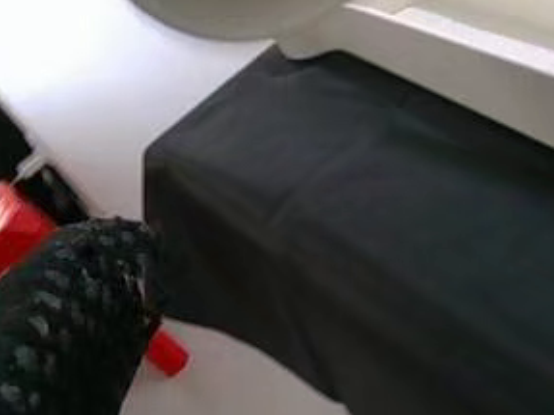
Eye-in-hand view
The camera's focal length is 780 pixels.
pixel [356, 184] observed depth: 0.280 m.
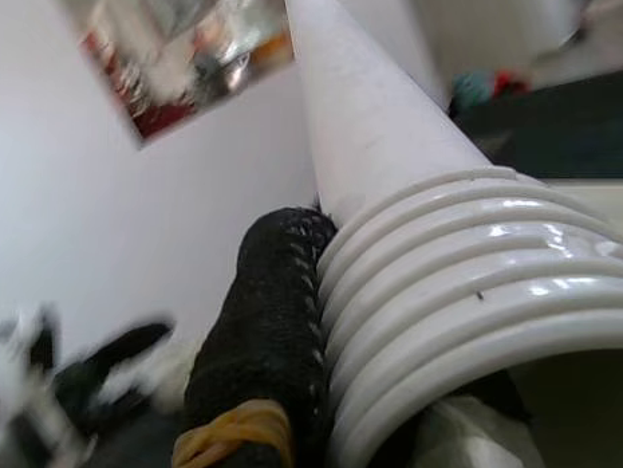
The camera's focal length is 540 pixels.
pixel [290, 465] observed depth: 0.064 m.
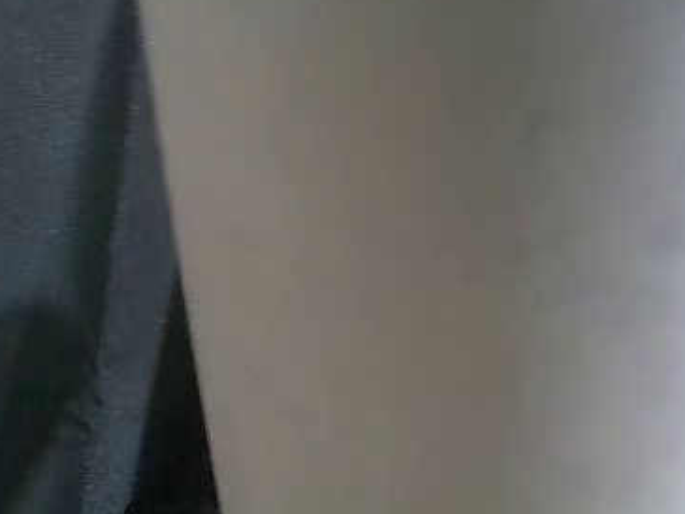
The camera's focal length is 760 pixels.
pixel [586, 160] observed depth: 0.038 m.
